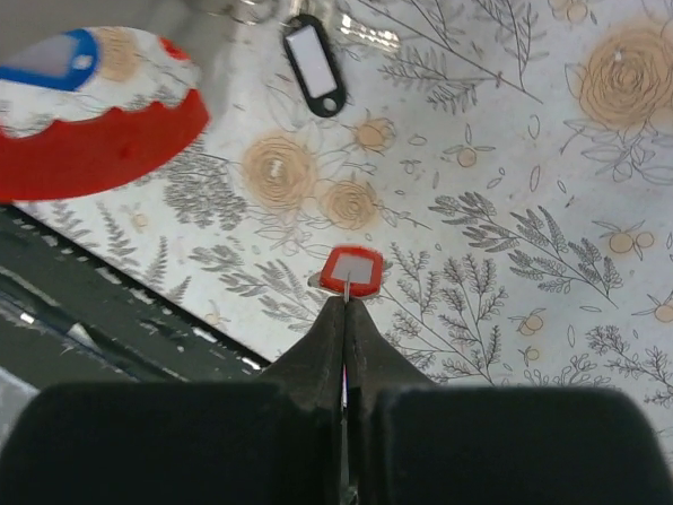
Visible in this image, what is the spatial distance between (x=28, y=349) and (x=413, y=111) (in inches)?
11.84

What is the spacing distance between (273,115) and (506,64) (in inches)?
4.50

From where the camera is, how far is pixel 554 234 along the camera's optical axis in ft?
0.72

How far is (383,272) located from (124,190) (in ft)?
0.51

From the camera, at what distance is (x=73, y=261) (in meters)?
0.28

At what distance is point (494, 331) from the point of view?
0.805ft

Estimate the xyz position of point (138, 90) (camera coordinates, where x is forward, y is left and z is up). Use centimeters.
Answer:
(23.5, 10.5, 8.5)

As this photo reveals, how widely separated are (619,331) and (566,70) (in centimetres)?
13.9

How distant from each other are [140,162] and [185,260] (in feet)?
0.32

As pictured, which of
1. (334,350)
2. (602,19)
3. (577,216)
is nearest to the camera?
(334,350)

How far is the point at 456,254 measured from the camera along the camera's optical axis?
23.4 cm

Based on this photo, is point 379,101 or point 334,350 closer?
point 334,350

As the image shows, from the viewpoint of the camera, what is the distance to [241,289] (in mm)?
266

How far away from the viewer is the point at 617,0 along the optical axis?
0.18 metres

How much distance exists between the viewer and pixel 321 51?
8.14 inches

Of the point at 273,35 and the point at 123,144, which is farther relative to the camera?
the point at 273,35

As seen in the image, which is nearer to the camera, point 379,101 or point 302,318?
point 379,101

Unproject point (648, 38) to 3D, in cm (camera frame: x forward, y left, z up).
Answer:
(18.5, -13.5, 9.2)

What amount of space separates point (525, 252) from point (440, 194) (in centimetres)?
5.4

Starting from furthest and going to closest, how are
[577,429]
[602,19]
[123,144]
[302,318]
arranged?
[302,318]
[602,19]
[123,144]
[577,429]

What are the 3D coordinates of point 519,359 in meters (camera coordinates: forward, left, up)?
(0.248, -0.105, -0.061)

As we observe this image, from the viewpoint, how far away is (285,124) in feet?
0.74

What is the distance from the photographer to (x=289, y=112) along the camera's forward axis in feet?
0.74
